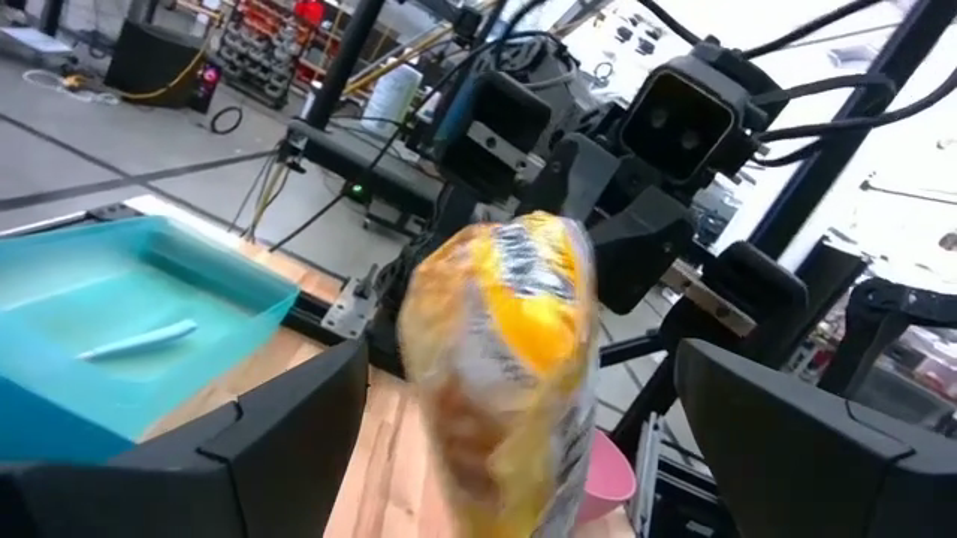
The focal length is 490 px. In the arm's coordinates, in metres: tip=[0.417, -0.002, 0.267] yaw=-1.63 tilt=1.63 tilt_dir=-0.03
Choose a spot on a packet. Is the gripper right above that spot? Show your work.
Packet: at (509, 344)
Where the gripper would land: (527, 358)
Gap right in the picture: about -0.008 m
Gap up in the picture: about -0.007 m (measured in the arm's xy plane; from this camera angle, the point appears above the landing spot)
Picture right, in the arm's axes = (cos(yaw), sin(yaw)) = (cos(-1.63), sin(-1.63)) = (-0.059, -0.998)
Picture up, in the arm's axes = (-sin(yaw), cos(yaw)) = (0.998, -0.059)
Move = gap right * picture right + gap up * picture up = -0.008 * (-0.059, -0.998) + (-0.007) * (0.998, -0.059) = (-0.007, 0.008) m
New position = tip + move = (0.417, -0.002) + (-0.007, 0.008) = (0.410, 0.006) m
Length of the move = sqrt((-0.007)^2 + 0.008^2) = 0.011 m
Lined up (within 0.02 m)? 0.011 < 0.02, so yes
